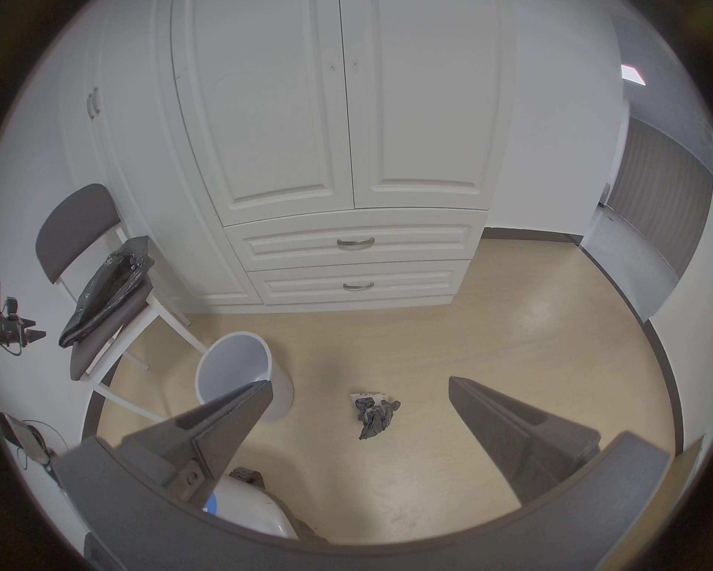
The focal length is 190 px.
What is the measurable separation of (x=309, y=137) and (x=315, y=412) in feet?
2.469

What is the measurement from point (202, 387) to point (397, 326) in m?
0.686

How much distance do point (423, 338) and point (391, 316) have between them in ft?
0.531

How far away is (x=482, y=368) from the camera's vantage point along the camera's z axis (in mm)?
596

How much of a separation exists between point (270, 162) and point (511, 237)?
5.178 feet

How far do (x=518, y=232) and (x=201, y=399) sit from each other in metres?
1.896

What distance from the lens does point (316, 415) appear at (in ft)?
1.744

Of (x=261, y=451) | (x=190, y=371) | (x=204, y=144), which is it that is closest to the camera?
(x=204, y=144)

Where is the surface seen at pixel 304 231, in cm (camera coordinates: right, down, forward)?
(-14.7, -15.8, 52.9)

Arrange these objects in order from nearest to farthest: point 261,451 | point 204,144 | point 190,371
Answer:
point 204,144 → point 261,451 → point 190,371

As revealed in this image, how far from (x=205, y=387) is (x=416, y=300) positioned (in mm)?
784

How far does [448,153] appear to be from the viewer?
1.235 feet

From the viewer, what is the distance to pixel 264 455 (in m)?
0.434

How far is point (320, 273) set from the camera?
2.120 ft

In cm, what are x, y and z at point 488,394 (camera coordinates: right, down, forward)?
(5.5, 4.4, 6.4)

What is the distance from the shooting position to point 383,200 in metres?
0.469

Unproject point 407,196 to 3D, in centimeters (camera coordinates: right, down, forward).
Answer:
(13.3, -23.4, 46.1)

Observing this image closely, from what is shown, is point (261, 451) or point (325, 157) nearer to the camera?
point (325, 157)

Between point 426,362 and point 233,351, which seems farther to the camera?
point 426,362

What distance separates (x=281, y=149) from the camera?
0.368 meters

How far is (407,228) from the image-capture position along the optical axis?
1.722ft

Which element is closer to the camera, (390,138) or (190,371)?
(390,138)

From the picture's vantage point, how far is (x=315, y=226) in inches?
20.33
